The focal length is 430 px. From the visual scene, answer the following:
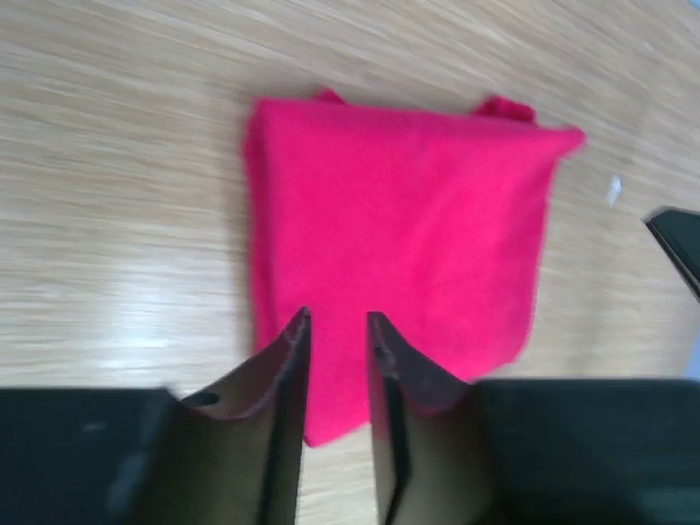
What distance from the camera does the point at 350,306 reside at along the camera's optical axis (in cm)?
27.0

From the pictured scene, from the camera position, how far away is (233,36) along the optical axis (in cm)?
23.1

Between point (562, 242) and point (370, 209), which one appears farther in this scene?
point (562, 242)

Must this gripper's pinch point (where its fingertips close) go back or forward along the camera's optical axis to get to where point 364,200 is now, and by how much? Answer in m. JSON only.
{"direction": "forward", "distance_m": 0.111}

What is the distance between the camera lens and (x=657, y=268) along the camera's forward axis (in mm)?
509

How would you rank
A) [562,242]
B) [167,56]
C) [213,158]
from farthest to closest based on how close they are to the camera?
[562,242], [213,158], [167,56]

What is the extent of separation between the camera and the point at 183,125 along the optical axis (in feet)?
0.756

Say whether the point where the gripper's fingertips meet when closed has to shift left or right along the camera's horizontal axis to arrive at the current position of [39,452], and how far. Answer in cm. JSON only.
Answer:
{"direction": "left", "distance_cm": 1.9}

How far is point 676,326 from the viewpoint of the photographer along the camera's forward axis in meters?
0.571

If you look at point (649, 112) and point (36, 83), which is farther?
point (649, 112)

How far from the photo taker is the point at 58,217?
0.700ft

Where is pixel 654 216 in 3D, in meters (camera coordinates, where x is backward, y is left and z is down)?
(-0.271, -0.194, -0.031)

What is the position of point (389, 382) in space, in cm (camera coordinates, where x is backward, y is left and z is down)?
(-8.7, -0.8, 2.4)

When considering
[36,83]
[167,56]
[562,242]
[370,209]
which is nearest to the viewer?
[36,83]

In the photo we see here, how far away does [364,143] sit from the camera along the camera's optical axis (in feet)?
0.812

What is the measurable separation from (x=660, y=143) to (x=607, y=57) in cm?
13.4

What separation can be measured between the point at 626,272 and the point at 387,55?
0.379 meters

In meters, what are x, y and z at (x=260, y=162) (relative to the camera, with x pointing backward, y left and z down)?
(-0.234, 0.049, -0.056)

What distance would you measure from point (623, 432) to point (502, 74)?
0.347 meters

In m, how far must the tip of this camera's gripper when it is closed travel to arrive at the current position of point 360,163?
0.129

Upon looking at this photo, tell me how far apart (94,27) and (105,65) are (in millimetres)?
16

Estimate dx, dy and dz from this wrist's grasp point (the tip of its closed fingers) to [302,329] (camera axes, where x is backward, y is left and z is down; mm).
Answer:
(28, 10, 0)

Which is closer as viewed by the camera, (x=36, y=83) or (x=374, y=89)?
(x=36, y=83)

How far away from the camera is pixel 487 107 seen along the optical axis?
0.323 meters

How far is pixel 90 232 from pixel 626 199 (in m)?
0.481

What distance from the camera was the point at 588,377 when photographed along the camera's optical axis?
49.5cm

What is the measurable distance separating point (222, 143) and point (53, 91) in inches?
3.19
